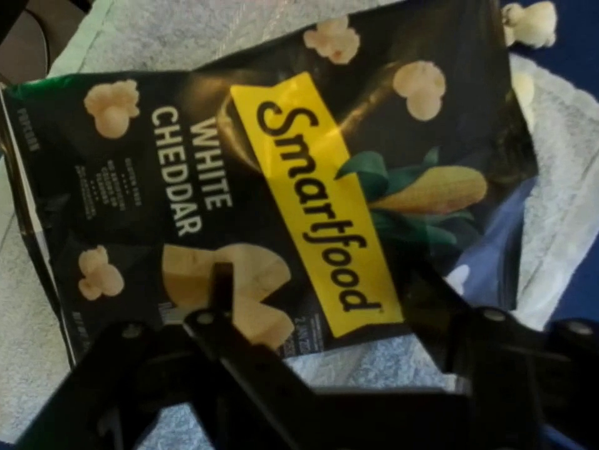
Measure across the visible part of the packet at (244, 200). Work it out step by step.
Physical size: about 17.8 cm
Opposite edges: (27, 245), (531, 142)
Apparent size = sqrt((531 - 27)^2 + (245 - 142)^2) = 514 px
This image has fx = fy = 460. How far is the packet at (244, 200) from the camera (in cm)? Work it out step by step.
Depth = focal length * physical size / apparent size = 460 * 17.8 / 514 = 15.9 cm
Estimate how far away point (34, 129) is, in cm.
16.0
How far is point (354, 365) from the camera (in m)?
0.197
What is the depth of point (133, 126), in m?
0.154
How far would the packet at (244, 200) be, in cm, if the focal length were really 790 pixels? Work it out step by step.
Depth = focal length * physical size / apparent size = 790 * 17.8 / 514 = 27.4 cm
